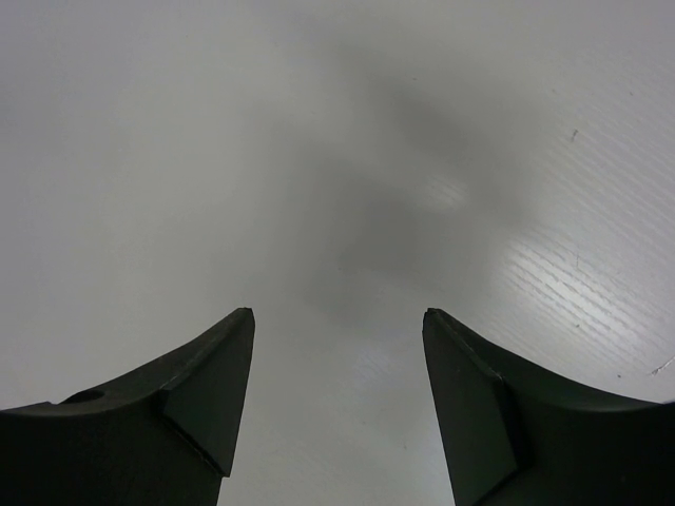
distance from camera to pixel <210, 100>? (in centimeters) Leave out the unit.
27.2
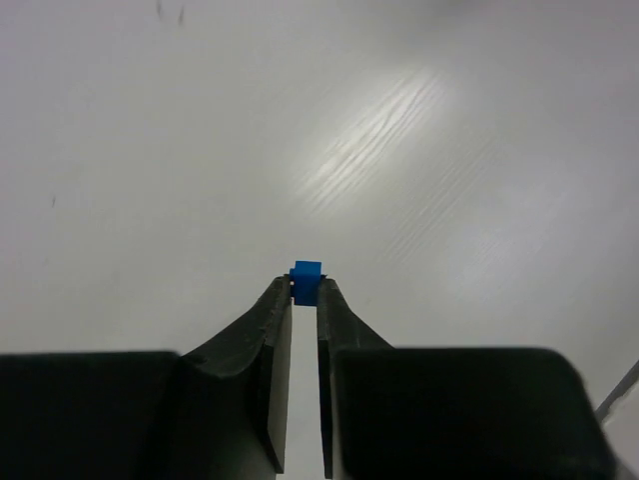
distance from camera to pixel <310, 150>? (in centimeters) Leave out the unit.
30.4
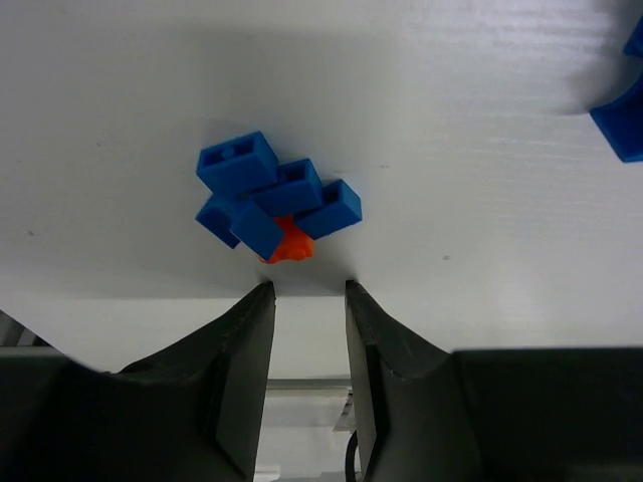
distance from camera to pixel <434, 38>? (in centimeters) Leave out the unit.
7.2
